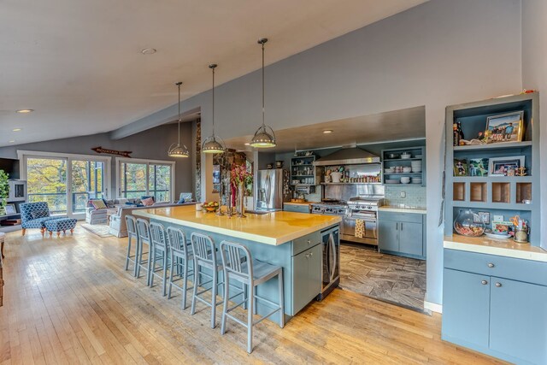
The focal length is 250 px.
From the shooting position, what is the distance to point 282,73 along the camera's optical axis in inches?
148

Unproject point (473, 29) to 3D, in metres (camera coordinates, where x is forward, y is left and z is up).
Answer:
(2.39, -1.93, 1.48)

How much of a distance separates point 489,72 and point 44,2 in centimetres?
364

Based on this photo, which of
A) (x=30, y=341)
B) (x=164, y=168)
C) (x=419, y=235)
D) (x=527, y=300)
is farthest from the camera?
(x=164, y=168)

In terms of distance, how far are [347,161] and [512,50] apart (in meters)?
3.30

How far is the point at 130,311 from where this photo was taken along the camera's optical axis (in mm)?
2709

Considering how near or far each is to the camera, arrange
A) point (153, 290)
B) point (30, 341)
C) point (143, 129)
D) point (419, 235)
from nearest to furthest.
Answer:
1. point (30, 341)
2. point (153, 290)
3. point (419, 235)
4. point (143, 129)

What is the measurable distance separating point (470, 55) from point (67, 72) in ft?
14.2

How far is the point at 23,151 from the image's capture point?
757 centimetres

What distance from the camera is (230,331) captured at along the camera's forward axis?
7.73 ft

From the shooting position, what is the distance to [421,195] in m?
4.83

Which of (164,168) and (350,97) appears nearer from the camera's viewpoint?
(350,97)

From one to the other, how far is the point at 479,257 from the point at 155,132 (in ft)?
37.8

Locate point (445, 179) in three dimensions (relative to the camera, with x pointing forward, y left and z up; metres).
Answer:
(2.33, -1.62, 0.03)

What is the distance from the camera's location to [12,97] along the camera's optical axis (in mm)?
3238

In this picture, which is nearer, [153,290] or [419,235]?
[153,290]

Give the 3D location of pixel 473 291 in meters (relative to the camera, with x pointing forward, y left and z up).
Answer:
(2.00, -1.61, -0.89)

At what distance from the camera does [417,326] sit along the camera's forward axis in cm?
239

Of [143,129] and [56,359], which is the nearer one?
[56,359]

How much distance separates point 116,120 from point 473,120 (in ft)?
25.0

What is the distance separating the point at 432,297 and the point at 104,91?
5232 mm

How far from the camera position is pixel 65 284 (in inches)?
135

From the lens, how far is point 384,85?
2.87 m
